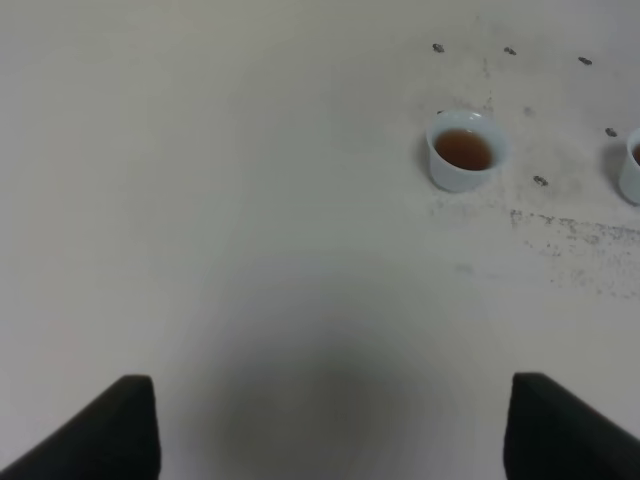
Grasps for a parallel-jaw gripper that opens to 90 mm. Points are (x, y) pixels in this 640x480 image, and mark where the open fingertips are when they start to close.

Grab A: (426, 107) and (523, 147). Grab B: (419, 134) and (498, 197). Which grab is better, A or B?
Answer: B

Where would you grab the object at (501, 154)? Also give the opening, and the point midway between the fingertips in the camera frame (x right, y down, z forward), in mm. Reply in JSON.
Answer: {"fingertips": [[406, 145], [510, 185]], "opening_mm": 83, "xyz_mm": [105, -54, 464]}

